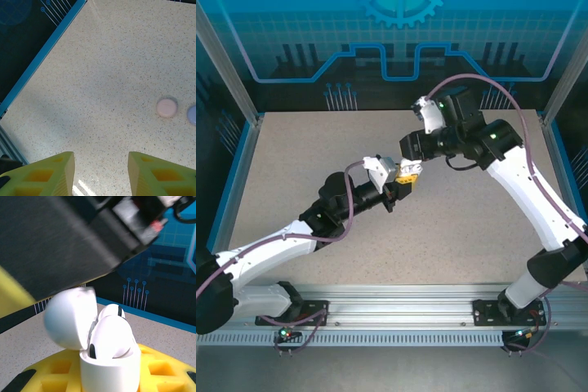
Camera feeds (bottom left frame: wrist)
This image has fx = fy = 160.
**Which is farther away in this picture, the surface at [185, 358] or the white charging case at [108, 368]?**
The surface at [185, 358]

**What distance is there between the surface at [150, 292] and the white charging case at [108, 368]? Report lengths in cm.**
~68.3 cm

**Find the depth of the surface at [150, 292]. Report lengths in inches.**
~27.2 in

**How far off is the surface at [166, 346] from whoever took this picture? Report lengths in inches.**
~20.5 in

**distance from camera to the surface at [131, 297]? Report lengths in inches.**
~29.8 in

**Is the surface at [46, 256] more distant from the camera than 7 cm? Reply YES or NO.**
NO

